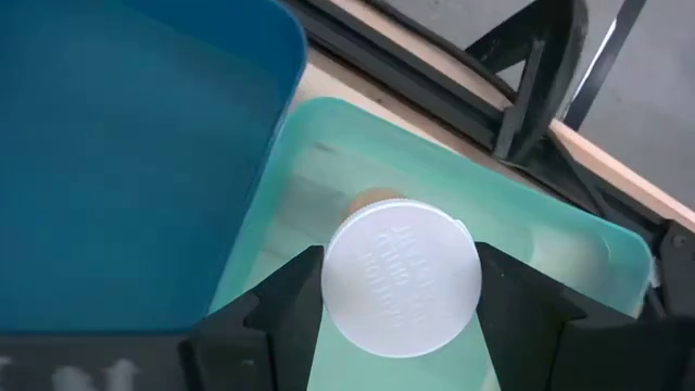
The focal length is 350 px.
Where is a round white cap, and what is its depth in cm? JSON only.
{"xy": [339, 285], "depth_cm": 9.6}
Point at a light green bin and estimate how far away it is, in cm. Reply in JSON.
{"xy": [521, 227], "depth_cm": 22.8}
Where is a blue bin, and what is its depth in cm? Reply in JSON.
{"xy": [129, 141], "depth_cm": 18.2}
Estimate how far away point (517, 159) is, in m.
0.196
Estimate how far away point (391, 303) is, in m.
0.096
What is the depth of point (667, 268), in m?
0.232
